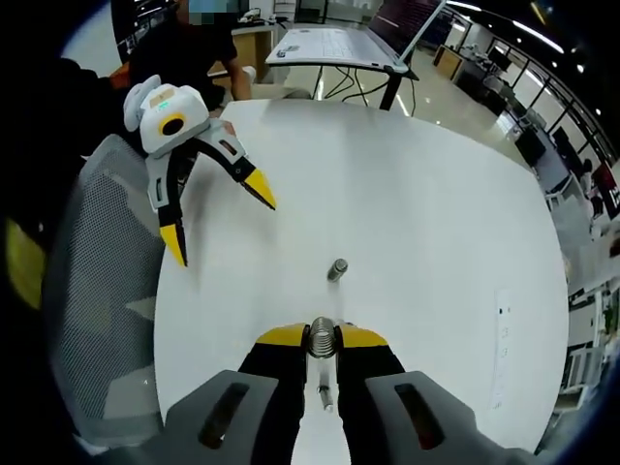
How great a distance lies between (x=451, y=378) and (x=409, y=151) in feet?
1.410

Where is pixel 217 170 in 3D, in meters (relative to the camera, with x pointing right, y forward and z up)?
(-0.171, 0.310, 0.113)

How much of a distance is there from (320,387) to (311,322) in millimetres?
87

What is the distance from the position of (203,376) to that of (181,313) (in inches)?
3.54

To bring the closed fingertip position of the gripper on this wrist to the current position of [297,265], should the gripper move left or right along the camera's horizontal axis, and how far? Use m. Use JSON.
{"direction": "left", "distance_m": 0.029}

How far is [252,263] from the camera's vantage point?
25.6 centimetres

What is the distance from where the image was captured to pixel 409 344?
231mm

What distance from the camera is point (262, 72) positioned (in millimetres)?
1561

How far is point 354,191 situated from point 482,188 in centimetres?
34.9

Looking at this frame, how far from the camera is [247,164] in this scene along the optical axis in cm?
20.3

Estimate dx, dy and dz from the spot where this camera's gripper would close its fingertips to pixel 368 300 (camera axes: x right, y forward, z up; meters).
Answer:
(0.062, 0.126, -0.021)

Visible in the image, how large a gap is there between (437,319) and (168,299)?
0.387 m

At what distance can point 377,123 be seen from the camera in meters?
0.400

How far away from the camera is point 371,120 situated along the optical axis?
0.402 meters

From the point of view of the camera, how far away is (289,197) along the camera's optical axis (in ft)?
0.986

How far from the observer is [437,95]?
2.140 metres

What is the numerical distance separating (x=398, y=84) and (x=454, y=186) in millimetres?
357

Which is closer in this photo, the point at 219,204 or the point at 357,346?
the point at 357,346

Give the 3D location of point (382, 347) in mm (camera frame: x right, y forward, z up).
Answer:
(29, 79, -50)

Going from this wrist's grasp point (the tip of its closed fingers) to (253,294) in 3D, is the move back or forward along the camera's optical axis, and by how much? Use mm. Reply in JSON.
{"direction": "forward", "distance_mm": 116}

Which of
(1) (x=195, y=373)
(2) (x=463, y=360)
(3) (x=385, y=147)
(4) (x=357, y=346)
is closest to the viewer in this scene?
(4) (x=357, y=346)

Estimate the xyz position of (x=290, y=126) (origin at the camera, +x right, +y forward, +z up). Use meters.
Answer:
(-0.055, 0.367, 0.221)

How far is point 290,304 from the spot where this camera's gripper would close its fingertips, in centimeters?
12.3

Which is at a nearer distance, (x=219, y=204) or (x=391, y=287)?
(x=391, y=287)

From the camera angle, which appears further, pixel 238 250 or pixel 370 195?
pixel 370 195

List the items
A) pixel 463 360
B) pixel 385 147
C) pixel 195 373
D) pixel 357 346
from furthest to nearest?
pixel 385 147 → pixel 463 360 → pixel 195 373 → pixel 357 346

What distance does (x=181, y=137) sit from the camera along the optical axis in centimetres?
15.7
